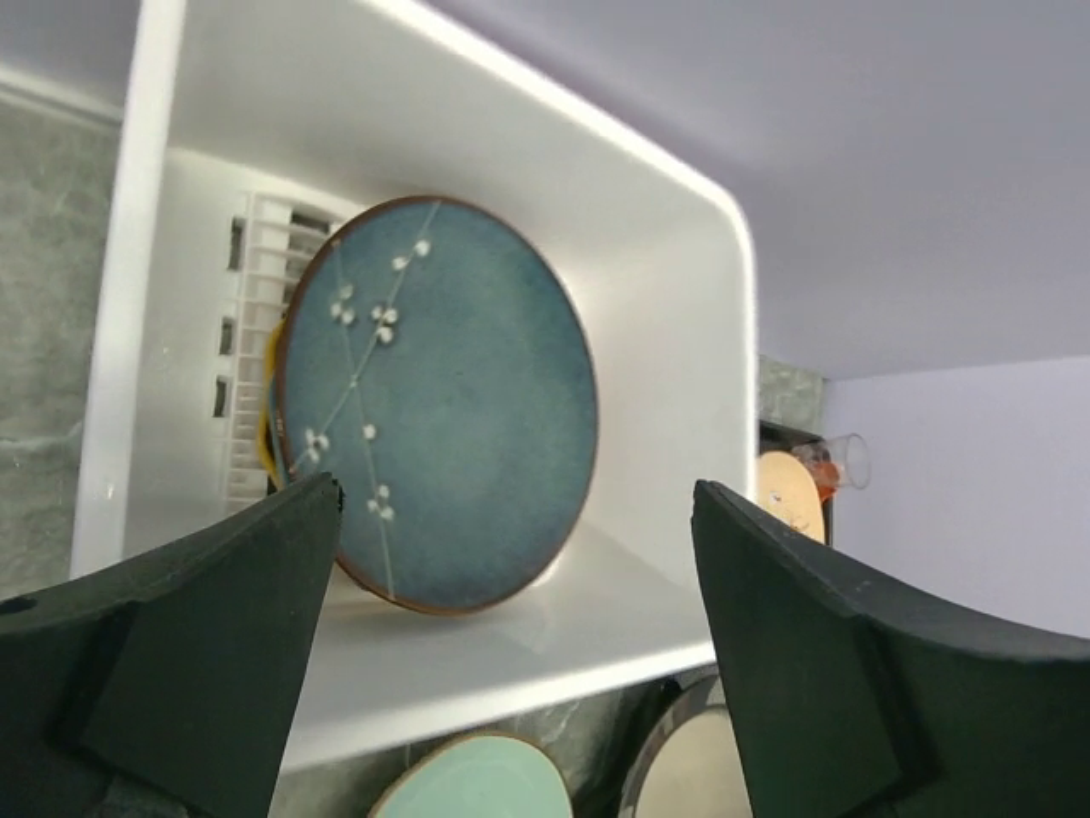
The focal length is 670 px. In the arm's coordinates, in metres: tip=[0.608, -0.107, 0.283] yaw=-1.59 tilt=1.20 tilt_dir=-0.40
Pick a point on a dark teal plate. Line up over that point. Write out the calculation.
Dark teal plate: pixel (436, 375)
Going straight down, the gripper lands at: (185, 503)
Gap right in the picture ≈ 0.101 m
Gap up in the picture ≈ 0.071 m
Picture right, in the arm's axes = (cos(yaw), sin(yaw)) = (cos(-1.59), sin(-1.59)) = (-0.019, -1.000)
Picture up, in the arm's axes = (-sin(yaw), cos(yaw)) = (1.000, -0.019)
Move = gap right · picture right + gap up · picture up = 0.101 · (-0.019, -1.000) + 0.071 · (1.000, -0.019) = (0.069, -0.102) m
New position = tip + move = (0.608, -0.107) + (0.069, -0.102) = (0.677, -0.209) m
Distance to move = √(0.069² + (-0.102)²) = 0.123 m
Lined up before moving (within 0.02 m)? 0.123 ≥ 0.02, so no
